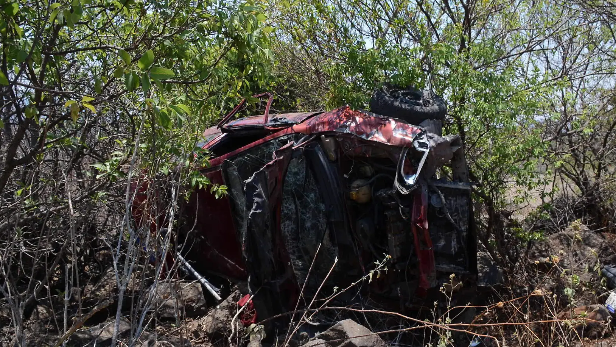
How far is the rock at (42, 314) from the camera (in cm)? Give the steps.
Opposite edges: (31, 313), (52, 313)
Actual size ≈ 18.4 cm
Apparent size = 52 − 31 = 21 px
Focal length ≈ 530 px
Depth = focal length × actual size / apparent size = 530 × 18.4 / 21 = 464.4 cm
